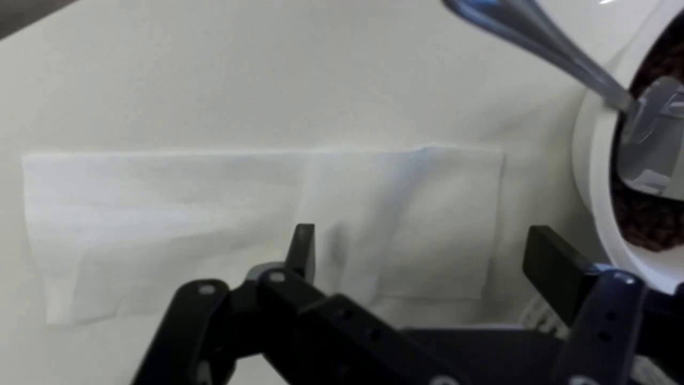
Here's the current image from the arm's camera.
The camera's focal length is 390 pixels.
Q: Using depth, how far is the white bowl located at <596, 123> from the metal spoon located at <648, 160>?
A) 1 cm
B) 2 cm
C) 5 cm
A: C)
